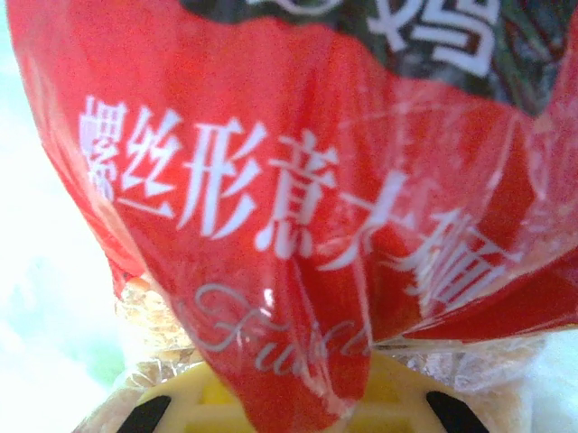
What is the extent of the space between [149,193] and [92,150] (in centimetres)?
1.3

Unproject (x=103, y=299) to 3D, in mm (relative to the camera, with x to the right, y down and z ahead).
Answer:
(-76, 33, 141)

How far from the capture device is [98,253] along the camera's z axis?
0.449 feet

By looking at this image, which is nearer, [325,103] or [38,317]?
[325,103]

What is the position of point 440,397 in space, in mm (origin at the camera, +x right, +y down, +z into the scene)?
(26, 31, 60)

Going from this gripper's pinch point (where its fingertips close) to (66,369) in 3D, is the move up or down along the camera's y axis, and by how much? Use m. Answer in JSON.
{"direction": "down", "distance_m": 0.030}

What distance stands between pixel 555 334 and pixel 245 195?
112 mm

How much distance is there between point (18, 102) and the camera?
131 millimetres

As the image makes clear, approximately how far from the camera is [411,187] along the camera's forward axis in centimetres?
5.8

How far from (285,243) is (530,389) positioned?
11.0 centimetres

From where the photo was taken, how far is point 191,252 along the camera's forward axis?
0.061 metres

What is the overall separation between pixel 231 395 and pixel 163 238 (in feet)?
0.105

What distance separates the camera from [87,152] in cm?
6.2

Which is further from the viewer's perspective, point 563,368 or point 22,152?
point 22,152

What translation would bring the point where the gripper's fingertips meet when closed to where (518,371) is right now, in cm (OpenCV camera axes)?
(7.3, 1.4, 2.1)

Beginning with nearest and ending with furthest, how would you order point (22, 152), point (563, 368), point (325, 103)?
point (325, 103) → point (563, 368) → point (22, 152)

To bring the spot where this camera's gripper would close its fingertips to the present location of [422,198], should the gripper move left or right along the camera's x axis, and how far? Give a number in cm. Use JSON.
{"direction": "right", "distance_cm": 2.0}

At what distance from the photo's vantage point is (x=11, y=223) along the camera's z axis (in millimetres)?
143

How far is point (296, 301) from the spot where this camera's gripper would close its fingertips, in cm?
3.9

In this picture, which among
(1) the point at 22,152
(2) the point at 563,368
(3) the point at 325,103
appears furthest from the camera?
(1) the point at 22,152

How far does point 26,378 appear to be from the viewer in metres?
0.157

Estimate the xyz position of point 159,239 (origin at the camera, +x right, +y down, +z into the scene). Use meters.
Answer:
(-0.023, 0.004, 0.062)

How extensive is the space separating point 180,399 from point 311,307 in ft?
0.094

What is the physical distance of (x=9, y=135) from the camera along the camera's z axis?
13.5 cm

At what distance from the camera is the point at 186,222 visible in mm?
60
